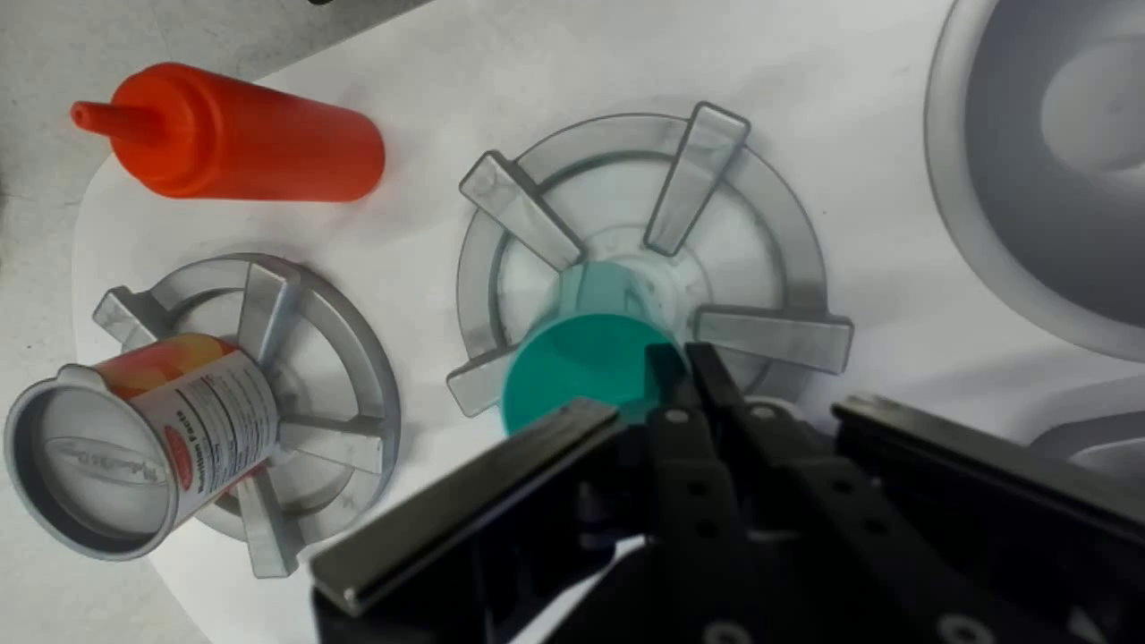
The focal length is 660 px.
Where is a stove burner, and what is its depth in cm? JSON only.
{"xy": [729, 265], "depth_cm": 22.7}
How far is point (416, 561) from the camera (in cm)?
8.9
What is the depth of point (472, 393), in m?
0.238
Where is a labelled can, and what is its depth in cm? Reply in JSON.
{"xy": [137, 435], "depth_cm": 21.2}
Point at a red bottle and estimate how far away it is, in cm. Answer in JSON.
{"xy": [216, 137], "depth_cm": 17.1}
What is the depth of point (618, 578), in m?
0.089
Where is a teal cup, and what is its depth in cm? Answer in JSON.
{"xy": [578, 360], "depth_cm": 20.1}
